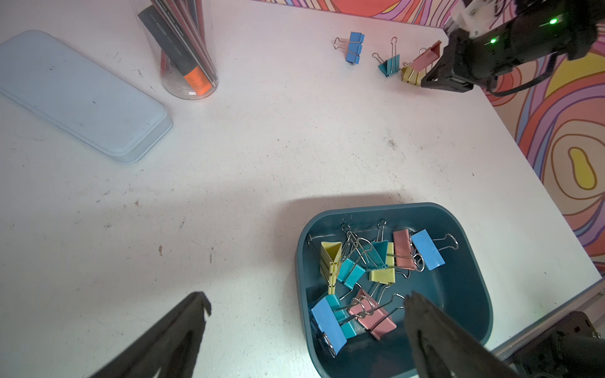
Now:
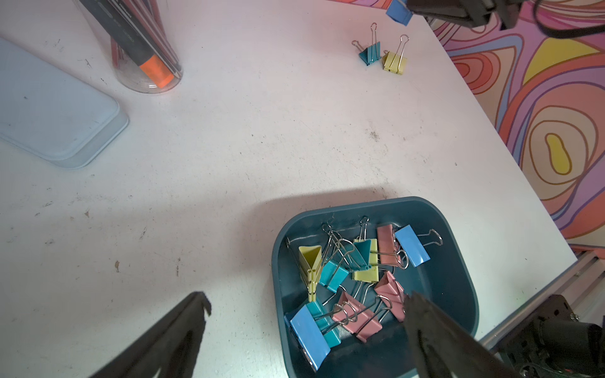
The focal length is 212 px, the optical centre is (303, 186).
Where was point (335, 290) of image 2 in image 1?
[351, 287]
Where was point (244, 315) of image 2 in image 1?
[268, 303]
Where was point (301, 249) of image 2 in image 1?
[323, 244]
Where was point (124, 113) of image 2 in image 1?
[169, 117]
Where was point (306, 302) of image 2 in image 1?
[326, 295]
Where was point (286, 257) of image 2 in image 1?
[307, 253]
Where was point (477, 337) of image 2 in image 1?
[490, 346]
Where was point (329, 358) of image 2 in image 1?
[345, 349]
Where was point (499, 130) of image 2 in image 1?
[519, 143]
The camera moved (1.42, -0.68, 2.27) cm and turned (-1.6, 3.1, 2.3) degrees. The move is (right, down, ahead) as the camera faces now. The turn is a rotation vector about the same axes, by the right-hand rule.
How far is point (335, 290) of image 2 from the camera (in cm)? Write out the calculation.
Match in image 1: (351, 287)
Lens distortion: small
Without the rotation = (351, 287) rotated by (1.6, -3.1, -2.3) degrees = (342, 277)
Disparity in y = 277 - 290 = -13 px
Pixels from centre = 277 - 186 = 91 px
Depth = (focal length * move down - pixels from centre * move ahead) / disparity = (212 * (-0.68) - 91 * 2.27) / (-13) = (-144.16 - 206.57) / (-13) = -350.73 / (-13) = 27.0 cm
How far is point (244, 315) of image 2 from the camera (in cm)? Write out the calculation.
Match in image 1: (268, 303)
Lens distortion: small, but non-square pixels can throw off triangulation
Estimated depth ~ 23.5 cm
